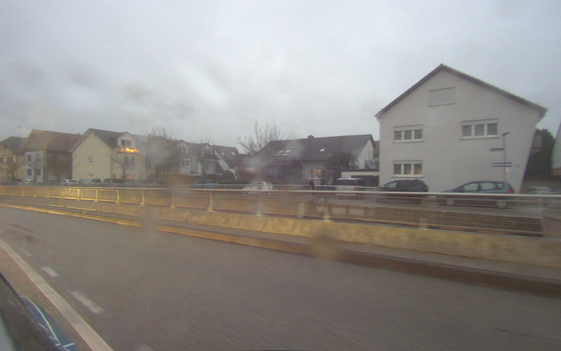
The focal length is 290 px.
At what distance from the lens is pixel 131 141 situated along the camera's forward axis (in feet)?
159

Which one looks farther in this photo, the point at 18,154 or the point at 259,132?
the point at 18,154

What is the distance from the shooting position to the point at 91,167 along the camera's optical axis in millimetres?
47329

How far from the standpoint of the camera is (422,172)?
23047 millimetres

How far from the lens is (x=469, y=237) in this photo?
38.7 feet

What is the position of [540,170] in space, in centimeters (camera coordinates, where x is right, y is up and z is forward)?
(3752, 62, 4128)

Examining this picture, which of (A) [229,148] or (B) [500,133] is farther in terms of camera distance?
(A) [229,148]

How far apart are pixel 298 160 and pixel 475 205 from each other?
35599mm

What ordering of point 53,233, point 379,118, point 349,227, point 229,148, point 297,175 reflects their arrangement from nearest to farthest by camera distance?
point 53,233
point 349,227
point 379,118
point 297,175
point 229,148

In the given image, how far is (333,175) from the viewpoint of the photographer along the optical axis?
33977 millimetres

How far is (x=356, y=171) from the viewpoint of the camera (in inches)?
1202

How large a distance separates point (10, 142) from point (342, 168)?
69.8m

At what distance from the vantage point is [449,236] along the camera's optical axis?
12.2m

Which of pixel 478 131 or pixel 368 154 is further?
pixel 368 154

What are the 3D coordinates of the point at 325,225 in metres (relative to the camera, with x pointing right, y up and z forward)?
(2.68, -2.65, 15.70)

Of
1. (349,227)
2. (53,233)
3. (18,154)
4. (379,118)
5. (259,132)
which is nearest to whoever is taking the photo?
(53,233)

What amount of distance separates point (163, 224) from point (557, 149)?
5150 cm

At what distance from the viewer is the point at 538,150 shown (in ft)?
63.7

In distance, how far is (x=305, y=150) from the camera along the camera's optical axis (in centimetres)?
4260

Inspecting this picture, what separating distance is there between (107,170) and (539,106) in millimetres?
51222

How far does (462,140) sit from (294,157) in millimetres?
22856

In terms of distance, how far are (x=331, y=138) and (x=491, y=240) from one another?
3378 centimetres

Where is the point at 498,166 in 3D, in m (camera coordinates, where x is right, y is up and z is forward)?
(14.32, 0.49, 18.73)
